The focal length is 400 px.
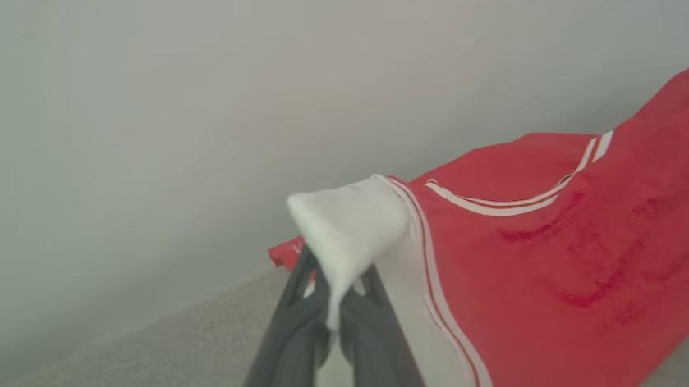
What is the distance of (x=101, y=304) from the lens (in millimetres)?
431

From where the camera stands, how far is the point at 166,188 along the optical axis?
38.7cm

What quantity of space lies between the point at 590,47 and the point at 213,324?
50.6 cm

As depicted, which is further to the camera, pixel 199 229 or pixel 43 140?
pixel 199 229

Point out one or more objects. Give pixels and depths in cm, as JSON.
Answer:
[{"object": "wall", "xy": [75, 95], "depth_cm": 31.7}]

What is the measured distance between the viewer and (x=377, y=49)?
0.38m

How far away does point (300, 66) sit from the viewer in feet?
1.20

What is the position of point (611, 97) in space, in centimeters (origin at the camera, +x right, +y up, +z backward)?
(35.9, 13.1, -53.5)

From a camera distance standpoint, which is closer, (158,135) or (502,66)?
(158,135)

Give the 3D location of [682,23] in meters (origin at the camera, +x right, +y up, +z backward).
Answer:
(0.439, 0.223, -0.508)

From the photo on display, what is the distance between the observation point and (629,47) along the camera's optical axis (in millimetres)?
497

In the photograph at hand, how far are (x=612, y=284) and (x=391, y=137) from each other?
25.8cm

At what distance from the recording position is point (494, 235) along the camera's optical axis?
11.52 inches

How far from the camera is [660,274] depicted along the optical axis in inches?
9.65

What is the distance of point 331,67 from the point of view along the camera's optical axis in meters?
0.38

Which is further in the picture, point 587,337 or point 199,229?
point 199,229

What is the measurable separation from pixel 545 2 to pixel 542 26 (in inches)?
0.97

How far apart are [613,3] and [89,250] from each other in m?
0.62
